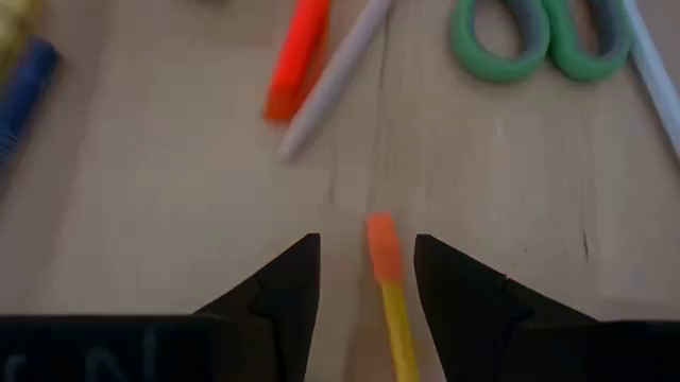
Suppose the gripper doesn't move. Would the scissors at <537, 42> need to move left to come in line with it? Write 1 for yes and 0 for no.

1

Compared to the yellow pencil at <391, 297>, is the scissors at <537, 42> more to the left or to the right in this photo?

Right

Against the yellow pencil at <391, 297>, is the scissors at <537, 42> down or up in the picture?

Up

